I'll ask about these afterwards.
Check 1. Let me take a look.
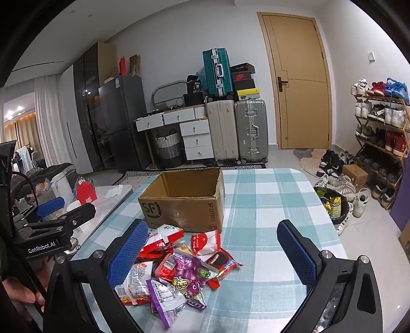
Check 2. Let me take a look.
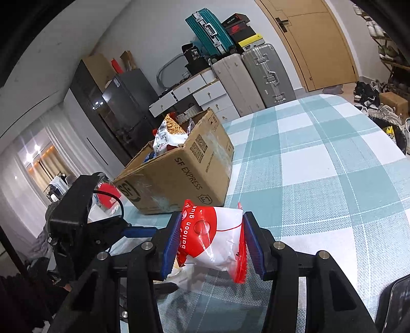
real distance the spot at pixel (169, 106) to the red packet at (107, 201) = 1.65m
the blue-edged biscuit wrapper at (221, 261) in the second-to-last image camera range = 0.28m
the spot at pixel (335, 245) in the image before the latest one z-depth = 0.25m
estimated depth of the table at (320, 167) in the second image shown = 0.19m
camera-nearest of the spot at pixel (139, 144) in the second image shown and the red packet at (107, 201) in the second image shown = The red packet at (107, 201) in the second image shown
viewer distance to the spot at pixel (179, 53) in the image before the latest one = 2.10m
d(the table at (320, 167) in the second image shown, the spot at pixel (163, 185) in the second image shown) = 0.24m
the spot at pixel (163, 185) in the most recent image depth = 0.24m
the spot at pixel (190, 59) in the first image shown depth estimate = 2.13m
